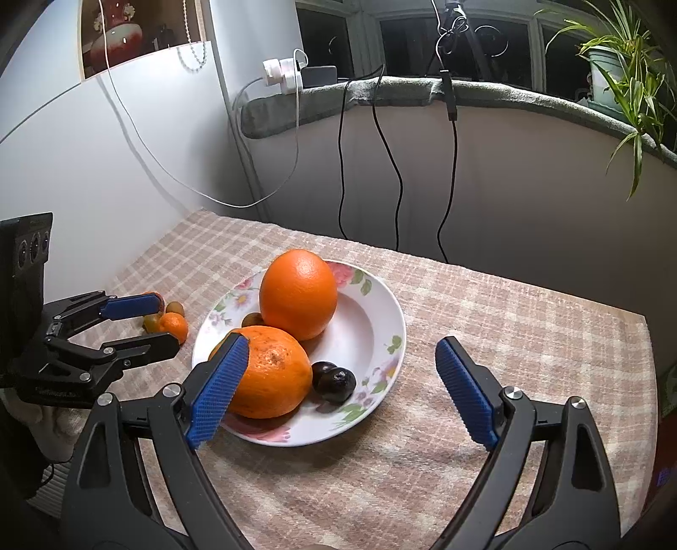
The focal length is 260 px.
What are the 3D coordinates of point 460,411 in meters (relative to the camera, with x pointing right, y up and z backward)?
(0.045, -0.054, -0.080)

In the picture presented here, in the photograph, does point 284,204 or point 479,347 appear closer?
point 479,347

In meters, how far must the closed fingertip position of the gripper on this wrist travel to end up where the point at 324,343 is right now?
0.094

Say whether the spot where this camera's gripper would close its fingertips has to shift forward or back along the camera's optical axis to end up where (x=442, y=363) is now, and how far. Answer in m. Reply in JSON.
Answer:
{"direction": "back", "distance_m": 0.026}

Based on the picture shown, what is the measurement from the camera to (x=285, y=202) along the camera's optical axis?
579mm

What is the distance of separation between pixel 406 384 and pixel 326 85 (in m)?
0.469

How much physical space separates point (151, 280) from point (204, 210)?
0.212m

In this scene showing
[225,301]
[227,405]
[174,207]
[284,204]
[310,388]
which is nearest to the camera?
[227,405]

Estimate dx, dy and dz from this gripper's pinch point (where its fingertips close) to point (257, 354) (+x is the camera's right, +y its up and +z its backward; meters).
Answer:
(-0.051, -0.016, -0.018)

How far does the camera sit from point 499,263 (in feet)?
1.201

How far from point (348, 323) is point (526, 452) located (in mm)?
188

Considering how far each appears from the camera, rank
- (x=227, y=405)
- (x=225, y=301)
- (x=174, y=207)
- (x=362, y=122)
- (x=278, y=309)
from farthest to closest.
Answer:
(x=174, y=207) → (x=362, y=122) → (x=225, y=301) → (x=278, y=309) → (x=227, y=405)

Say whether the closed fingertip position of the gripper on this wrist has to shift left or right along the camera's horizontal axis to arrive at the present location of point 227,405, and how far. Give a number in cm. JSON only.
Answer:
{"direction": "left", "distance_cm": 4.5}

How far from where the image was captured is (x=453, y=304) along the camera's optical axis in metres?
0.234

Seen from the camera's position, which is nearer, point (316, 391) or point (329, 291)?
point (316, 391)

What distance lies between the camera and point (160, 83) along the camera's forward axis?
0.334 meters

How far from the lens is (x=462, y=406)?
0.260 feet

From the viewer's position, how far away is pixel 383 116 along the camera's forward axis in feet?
1.097

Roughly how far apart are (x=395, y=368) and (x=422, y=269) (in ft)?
0.472

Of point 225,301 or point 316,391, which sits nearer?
point 316,391

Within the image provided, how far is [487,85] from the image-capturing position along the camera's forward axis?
0.233 meters

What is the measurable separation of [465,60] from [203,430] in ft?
4.139

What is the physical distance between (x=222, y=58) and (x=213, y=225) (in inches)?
16.09

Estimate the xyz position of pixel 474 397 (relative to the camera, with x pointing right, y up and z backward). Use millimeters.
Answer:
(45, -44, -72)

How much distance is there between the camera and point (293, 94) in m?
0.389

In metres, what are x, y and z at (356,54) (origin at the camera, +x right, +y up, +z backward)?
(0.066, 0.909, -0.840)

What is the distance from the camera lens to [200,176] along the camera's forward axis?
50.4 cm
